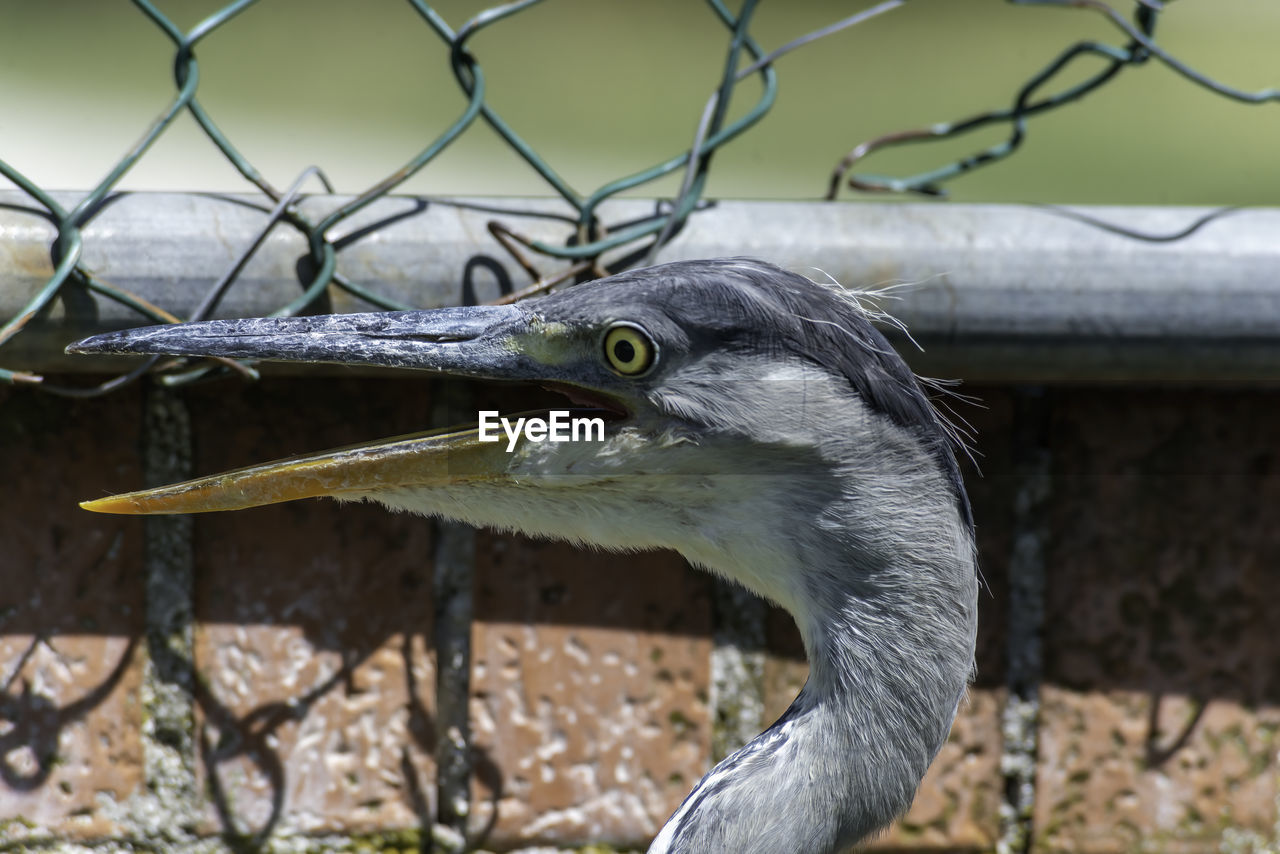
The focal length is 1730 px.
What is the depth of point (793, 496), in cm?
34.7
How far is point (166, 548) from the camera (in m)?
0.436
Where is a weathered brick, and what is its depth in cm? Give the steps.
Position in the image: (312, 630)
Endpoints: (297, 380), (324, 830)
Apparent span = √((324 - 297)² + (830 - 380)²) = 451 px
Physical span ≈ 11.5 cm
Depth = focal length × physical span / apparent span = 1730 × 11.5 / 451 = 44.1 cm
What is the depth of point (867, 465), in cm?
34.3
